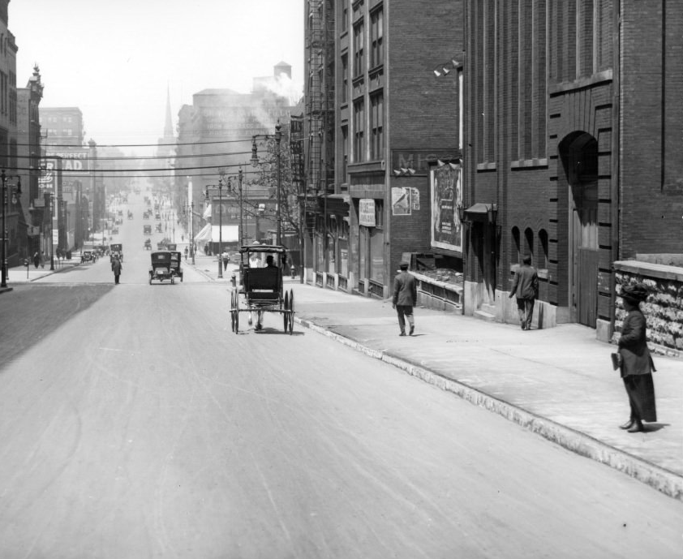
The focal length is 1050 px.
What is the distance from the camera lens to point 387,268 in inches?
1678

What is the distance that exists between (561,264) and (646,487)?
1555 cm

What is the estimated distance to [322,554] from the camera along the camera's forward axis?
7.83 meters

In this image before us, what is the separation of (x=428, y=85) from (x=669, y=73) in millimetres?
21463

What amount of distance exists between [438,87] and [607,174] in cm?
2080

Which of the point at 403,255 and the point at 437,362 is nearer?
the point at 437,362

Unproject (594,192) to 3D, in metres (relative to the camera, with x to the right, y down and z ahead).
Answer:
(5.83, -2.00, 24.28)

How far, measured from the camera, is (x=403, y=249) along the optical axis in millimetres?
42343

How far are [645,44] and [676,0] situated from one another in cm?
106

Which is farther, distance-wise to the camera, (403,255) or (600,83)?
(403,255)

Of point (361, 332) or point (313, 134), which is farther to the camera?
point (313, 134)

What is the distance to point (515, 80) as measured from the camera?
1133 inches

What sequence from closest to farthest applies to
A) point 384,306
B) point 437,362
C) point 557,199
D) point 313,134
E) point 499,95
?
1. point 437,362
2. point 557,199
3. point 499,95
4. point 384,306
5. point 313,134

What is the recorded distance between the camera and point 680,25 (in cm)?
2073

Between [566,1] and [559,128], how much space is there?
294 centimetres

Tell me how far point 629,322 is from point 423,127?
102 feet

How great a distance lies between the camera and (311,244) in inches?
2756

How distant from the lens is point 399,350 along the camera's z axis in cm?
2177

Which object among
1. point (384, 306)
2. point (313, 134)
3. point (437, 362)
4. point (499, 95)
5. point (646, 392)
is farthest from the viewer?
point (313, 134)

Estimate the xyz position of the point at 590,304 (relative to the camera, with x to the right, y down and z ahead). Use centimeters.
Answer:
(568, 57, 2406)

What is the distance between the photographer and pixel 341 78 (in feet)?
178

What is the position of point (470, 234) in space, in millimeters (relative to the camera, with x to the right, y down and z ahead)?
(4027, -1397, 32967)

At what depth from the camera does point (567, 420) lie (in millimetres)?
12749
